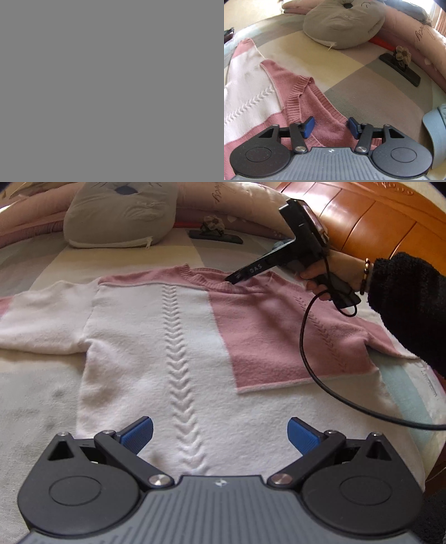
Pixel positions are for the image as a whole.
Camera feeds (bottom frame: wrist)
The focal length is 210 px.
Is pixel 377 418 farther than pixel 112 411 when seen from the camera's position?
Yes

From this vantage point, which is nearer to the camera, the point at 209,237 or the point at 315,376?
the point at 315,376

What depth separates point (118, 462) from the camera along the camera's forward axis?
67 mm

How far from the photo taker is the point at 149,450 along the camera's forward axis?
0.475 ft

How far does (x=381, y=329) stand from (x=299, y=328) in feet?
1.127

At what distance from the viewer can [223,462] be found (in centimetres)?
15.3

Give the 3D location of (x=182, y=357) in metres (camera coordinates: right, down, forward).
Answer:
(-0.039, -0.013, 0.211)

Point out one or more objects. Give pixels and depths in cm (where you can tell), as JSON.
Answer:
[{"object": "grey pillow", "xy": [117, 218], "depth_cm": 33.7}, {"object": "pink ribbed neckline", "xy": [195, 275], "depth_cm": 33.5}, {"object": "black cable", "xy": [304, 356]}, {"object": "wooden headboard", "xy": [363, 218]}]

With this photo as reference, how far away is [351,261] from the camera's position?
22.8 centimetres

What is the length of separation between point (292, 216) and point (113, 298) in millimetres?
264

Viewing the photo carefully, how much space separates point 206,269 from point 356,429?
0.359 metres

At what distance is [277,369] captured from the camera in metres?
0.226

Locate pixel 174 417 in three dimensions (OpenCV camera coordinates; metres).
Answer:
(-0.039, 0.040, 0.169)

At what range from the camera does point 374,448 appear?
7.2cm

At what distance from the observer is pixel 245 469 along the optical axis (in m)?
0.153

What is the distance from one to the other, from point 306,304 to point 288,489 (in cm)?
37.8

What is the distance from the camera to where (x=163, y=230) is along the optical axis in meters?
0.405

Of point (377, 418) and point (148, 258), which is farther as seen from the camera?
point (148, 258)
